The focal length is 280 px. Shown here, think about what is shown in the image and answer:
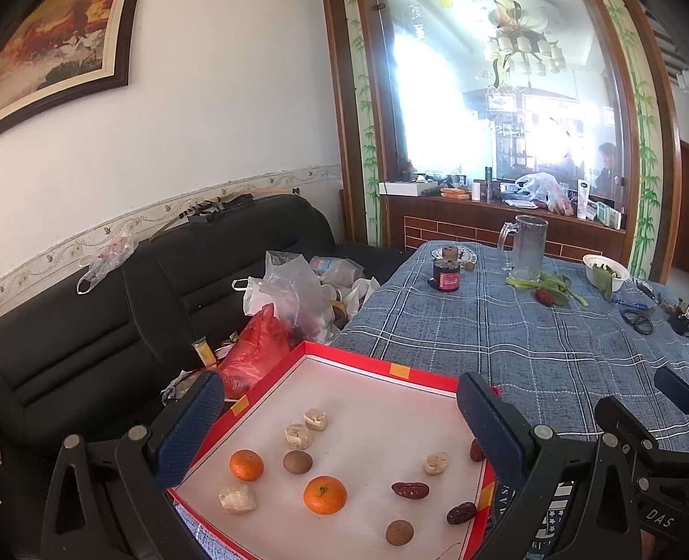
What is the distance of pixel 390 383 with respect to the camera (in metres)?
0.323

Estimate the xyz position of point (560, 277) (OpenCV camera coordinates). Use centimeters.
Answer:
(52.1, -1.2, 52.7)

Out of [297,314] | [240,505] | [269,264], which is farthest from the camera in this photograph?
[269,264]

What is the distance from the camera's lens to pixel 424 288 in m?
0.553

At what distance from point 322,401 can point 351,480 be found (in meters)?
0.108

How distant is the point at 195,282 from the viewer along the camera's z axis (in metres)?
0.920

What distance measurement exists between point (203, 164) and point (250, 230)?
0.410 m

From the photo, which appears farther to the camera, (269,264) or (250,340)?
(269,264)

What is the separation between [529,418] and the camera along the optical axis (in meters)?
0.240

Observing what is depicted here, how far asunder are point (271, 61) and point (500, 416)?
5.794 ft

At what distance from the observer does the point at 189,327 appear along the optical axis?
0.866 m

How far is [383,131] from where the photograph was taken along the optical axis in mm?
1273

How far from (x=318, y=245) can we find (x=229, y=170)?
1.935 feet

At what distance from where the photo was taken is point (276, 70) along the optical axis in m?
1.229

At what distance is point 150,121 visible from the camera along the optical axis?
2.734 feet

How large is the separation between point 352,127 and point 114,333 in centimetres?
151.0

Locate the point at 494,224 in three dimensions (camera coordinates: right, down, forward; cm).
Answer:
(62.1, -23.5, 101.9)

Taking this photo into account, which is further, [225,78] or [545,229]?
[225,78]

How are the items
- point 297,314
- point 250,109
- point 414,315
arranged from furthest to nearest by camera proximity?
point 250,109 → point 297,314 → point 414,315

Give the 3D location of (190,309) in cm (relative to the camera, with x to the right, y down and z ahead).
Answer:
(-55.1, 10.1, 88.7)

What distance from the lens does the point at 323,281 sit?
108.2cm

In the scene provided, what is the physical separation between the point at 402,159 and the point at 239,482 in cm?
153.8

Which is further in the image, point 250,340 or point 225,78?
point 225,78
